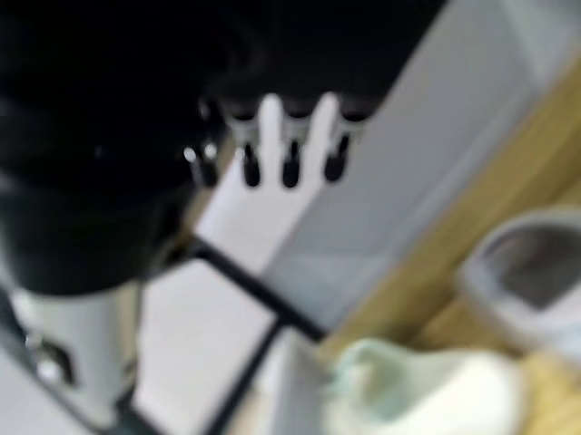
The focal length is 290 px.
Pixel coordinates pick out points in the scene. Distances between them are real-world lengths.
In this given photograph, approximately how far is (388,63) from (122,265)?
0.288 feet

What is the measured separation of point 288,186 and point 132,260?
9.5 centimetres

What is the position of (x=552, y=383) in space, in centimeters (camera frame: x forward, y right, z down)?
(23.7, 23.2, 12.9)

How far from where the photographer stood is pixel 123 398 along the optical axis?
122mm

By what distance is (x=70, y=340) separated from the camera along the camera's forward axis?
0.094 m

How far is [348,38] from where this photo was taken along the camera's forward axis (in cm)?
6.3

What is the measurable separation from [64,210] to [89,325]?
1.81 inches

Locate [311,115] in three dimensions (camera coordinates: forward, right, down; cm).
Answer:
(12.7, 1.6, -5.1)

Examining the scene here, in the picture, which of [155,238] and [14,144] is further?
[155,238]

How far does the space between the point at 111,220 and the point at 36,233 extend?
0.018 m

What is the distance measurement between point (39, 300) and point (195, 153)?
0.085m

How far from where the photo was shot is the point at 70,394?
0.114 meters

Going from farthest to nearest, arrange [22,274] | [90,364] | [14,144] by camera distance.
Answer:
[90,364] > [22,274] > [14,144]

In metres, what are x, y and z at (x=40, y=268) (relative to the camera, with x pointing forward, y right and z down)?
(0.075, -0.061, 0.010)

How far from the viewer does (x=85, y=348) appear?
0.098 metres

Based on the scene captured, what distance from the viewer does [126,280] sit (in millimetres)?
85

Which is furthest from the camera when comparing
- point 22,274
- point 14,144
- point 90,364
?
point 90,364

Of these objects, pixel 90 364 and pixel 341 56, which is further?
pixel 90 364

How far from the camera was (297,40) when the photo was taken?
0.061 meters

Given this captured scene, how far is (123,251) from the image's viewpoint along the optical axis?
77 millimetres

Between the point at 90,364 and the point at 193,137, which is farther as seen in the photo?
the point at 90,364

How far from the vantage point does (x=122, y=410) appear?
0.414 feet

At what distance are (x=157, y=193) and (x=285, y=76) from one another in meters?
0.041
